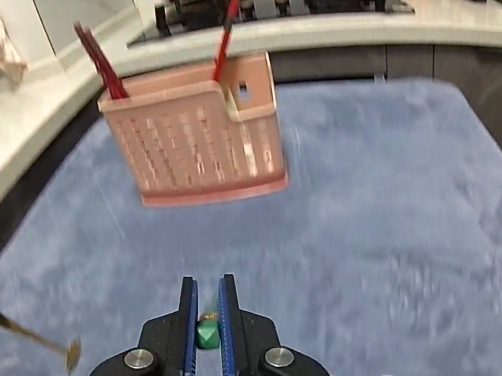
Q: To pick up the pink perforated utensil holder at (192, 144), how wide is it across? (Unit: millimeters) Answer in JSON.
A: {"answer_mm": 177}
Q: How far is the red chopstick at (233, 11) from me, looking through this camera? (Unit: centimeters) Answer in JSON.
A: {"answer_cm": 33.1}
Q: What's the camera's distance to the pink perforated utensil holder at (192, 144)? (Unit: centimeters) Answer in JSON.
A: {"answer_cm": 38.2}
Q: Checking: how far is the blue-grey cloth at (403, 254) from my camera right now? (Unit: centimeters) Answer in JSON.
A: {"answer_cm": 30.6}
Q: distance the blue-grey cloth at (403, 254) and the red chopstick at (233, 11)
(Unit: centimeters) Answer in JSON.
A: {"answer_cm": 29.5}
